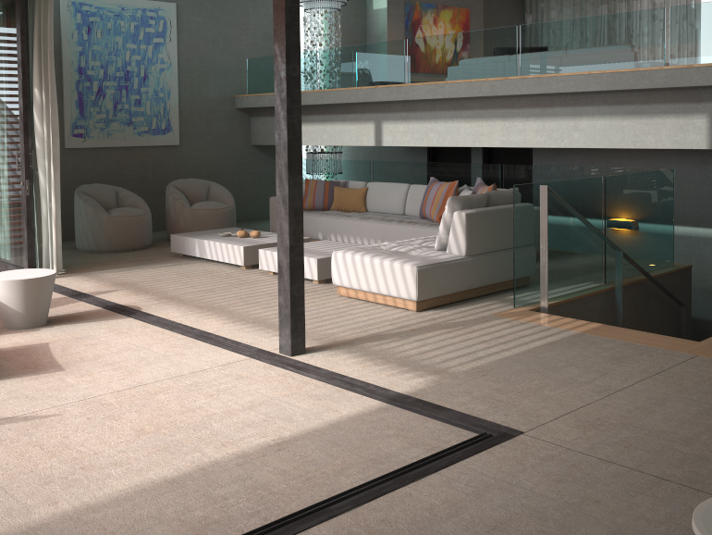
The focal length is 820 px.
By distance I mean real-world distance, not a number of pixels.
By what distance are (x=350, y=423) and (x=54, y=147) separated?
5.38m

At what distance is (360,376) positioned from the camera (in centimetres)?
489

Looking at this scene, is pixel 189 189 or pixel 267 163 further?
pixel 267 163

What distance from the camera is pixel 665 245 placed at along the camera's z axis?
827cm

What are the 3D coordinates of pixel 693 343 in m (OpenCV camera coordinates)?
(2.21, 0.49, 5.50)

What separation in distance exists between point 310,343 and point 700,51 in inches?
181

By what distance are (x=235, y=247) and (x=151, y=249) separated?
195 centimetres

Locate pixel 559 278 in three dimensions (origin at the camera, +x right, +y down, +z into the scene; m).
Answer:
(1.72, 0.08, 7.00)

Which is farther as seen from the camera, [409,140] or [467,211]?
[409,140]

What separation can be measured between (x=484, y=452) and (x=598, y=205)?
13.5ft

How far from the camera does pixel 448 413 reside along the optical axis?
14.0ft

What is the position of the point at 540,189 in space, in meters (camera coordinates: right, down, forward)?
(1.44, -0.61, 6.38)

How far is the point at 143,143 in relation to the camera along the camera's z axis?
11344mm

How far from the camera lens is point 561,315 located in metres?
6.87

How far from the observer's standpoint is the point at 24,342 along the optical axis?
5810 millimetres

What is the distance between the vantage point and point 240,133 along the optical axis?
1249cm

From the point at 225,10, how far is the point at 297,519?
1020cm

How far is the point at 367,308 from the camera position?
664cm

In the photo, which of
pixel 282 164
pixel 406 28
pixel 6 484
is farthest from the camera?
pixel 406 28

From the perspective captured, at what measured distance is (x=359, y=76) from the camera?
10.6m

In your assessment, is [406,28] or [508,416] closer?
[508,416]

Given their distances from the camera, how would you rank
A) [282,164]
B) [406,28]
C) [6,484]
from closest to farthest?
1. [6,484]
2. [282,164]
3. [406,28]

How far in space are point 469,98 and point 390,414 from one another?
5.90 metres
